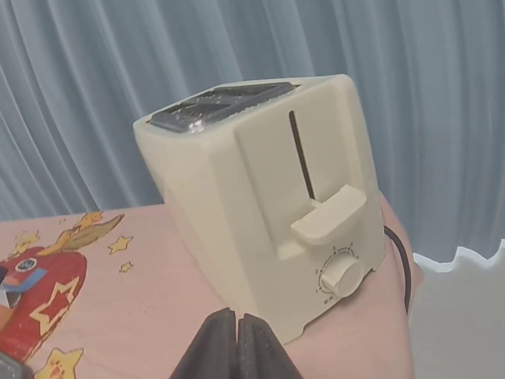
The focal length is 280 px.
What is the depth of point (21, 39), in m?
0.936
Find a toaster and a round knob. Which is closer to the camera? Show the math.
Toaster: pixel (262, 189), depth: about 14.6 cm
Round knob: pixel (341, 274), depth: about 16.9 cm
Depths: 14.6 < 16.9
Answer: toaster
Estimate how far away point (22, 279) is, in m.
0.372
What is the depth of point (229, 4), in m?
0.711
